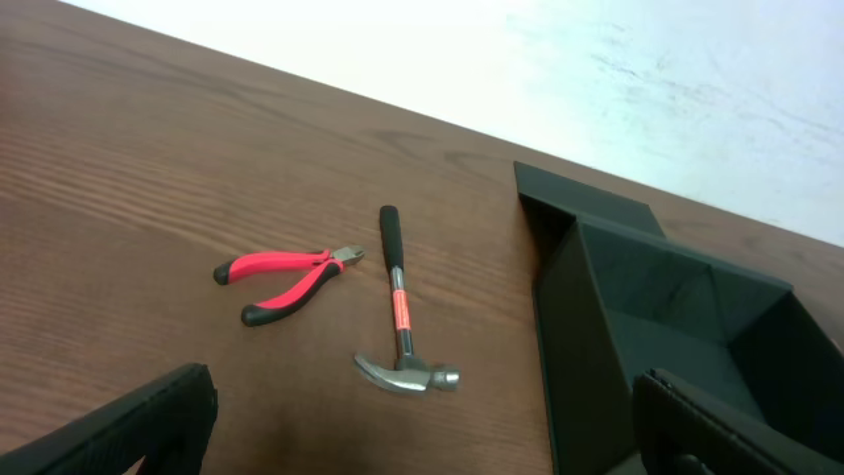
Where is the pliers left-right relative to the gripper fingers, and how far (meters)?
0.073 m to the left
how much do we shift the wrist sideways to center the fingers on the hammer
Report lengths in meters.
0.006 m to the left
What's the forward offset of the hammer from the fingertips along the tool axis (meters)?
0.131 m
